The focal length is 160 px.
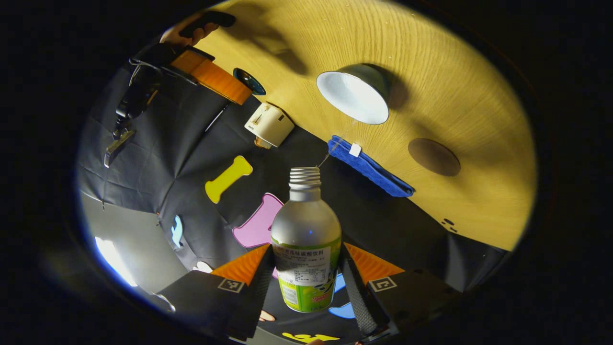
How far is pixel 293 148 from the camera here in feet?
2.319

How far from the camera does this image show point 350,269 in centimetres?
8.9

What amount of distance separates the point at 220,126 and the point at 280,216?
0.735 meters

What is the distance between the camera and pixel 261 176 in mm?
721

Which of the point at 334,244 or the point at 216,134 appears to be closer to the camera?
the point at 334,244

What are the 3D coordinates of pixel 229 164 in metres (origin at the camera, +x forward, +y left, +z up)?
(0.713, 0.388, 0.067)

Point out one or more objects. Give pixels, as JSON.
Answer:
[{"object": "teacup", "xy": [354, 96]}, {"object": "tipped water bottle", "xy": [306, 239]}]

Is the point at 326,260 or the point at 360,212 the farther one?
the point at 360,212

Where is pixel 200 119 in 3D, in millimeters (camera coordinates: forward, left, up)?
(562, 502, 308)

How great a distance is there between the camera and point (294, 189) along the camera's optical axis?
11.5 centimetres

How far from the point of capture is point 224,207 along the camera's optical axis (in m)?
0.725

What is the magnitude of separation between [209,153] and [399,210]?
2.958 feet

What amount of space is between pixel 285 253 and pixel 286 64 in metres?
0.316

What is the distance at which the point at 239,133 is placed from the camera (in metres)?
0.694

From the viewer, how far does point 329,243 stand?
104 millimetres

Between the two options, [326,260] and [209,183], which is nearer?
[326,260]

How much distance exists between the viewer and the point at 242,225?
0.660m

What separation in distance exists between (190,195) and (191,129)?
40.8 centimetres
